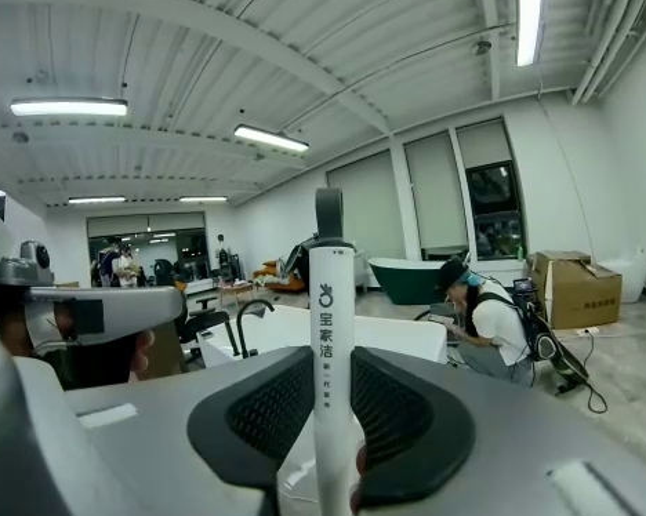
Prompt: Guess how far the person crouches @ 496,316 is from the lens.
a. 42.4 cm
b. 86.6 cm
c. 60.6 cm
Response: b

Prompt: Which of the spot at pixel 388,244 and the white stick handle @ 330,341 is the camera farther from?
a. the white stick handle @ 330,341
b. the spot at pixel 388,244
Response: b

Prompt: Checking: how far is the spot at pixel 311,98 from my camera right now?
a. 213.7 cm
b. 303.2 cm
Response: a

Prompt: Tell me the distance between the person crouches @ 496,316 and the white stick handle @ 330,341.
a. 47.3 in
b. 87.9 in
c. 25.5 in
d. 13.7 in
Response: a

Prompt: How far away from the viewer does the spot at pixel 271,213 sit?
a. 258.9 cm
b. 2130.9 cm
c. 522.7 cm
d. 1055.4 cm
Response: c

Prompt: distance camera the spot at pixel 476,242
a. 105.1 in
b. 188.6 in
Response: a

